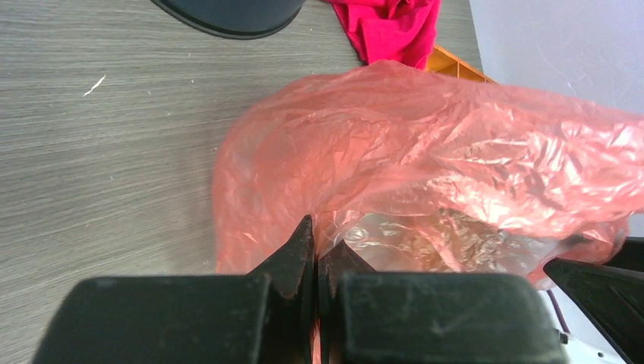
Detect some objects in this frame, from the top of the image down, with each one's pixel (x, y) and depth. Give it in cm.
red cloth: [403, 31], 46.0 cm
orange tray: [441, 61], 53.2 cm

